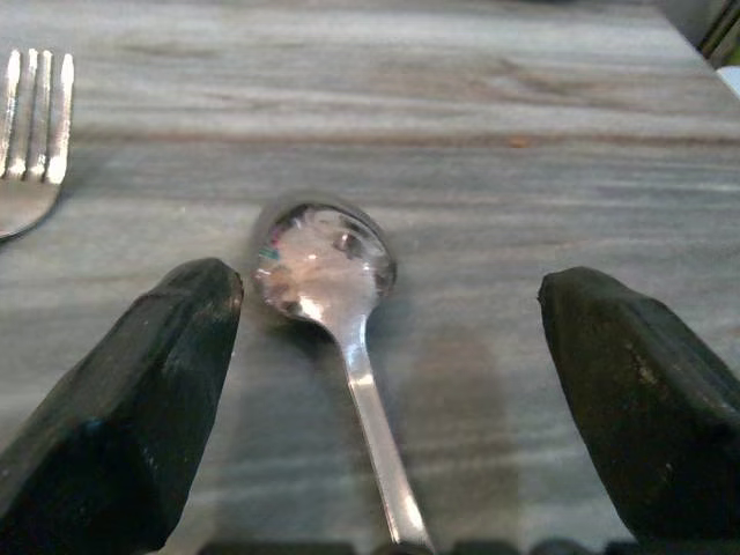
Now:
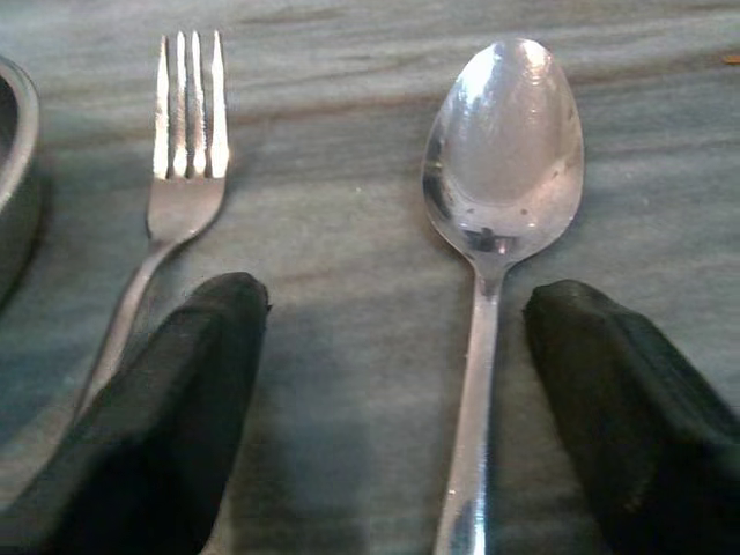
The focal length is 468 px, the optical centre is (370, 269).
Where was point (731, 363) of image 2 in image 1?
[437, 373]
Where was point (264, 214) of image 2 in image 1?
[89, 221]
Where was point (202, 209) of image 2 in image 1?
[30, 211]
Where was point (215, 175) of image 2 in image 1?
[51, 181]
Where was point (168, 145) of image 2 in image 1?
[8, 148]
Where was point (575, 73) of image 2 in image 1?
[397, 135]
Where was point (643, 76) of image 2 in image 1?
[448, 145]
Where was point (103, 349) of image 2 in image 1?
out of view
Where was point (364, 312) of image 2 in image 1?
hidden
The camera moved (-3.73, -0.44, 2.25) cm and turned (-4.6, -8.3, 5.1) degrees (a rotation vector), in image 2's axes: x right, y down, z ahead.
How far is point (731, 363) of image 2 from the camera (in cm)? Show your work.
Same point in image 1: (437, 373)
Lens distortion: small
Without the rotation = (437, 373) rotated by (4.6, 8.3, -5.1) degrees = (514, 327)
Disparity in x = 514 - 731 = -217 px
Pixels from centre = 514 - 370 = 144 px
Depth = (focal length * move right - pixels from centre * move ahead) / disparity = (468 * (-3.73) - 144 * 2.25) / (-217) = (-1745.64 - 324) / (-217) = -2069.64 / (-217) = 9.5 cm
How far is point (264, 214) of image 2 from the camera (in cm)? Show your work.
Same point in image 1: (89, 221)
Lens distortion: small
Without the rotation = (89, 221) rotated by (4.6, 8.3, -5.1) degrees = (168, 208)
Disparity in x = 168 - 264 = -96 px
Pixels from centre = 168 - 370 = -202 px
Depth = (focal length * move right - pixels from centre * move ahead) / disparity = (468 * (-3.73) - (-202) * 2.25) / (-96) = (-1745.64 - (-454.5)) / (-96) = -1291.14 / (-96) = 13.4 cm
